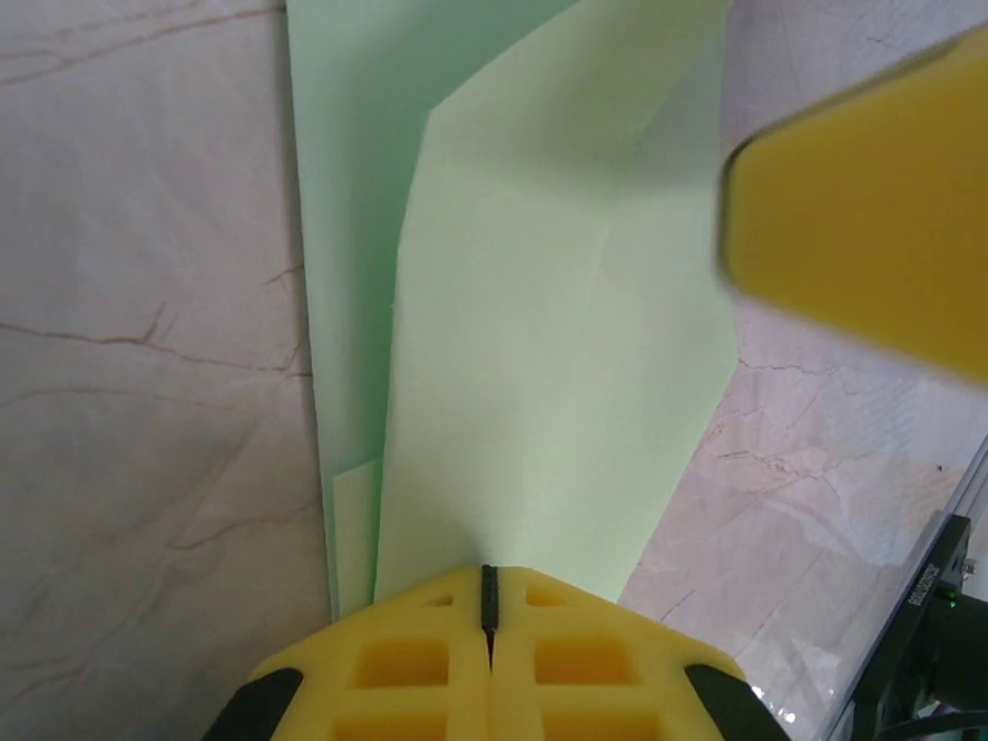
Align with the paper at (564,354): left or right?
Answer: Right
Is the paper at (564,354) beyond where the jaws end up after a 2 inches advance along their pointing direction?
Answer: No
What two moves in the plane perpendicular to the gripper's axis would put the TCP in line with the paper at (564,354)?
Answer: 0.5 inches to the right, 1.2 inches up
